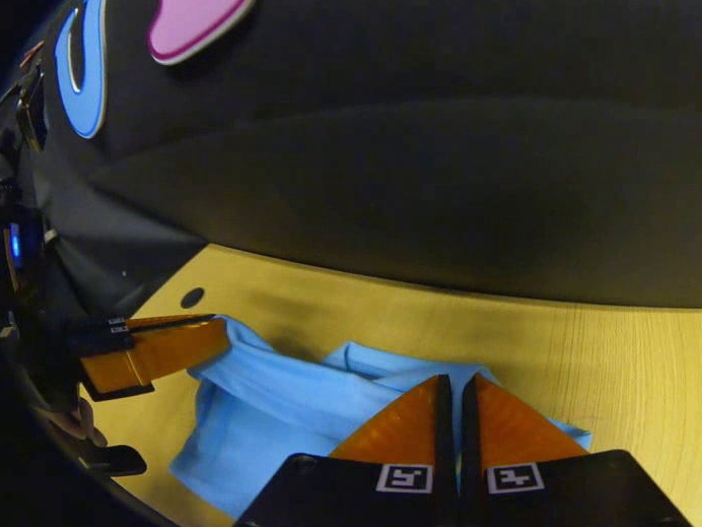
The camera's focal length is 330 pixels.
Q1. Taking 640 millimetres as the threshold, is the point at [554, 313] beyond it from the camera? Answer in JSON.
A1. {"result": false}

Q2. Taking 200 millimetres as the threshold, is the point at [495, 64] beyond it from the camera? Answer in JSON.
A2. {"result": false}

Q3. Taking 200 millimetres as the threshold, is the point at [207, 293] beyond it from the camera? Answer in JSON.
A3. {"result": true}

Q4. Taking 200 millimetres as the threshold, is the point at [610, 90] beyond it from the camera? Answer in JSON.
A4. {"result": false}

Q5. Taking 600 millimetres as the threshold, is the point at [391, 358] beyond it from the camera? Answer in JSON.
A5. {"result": false}

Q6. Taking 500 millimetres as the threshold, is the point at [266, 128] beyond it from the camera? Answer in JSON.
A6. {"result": false}

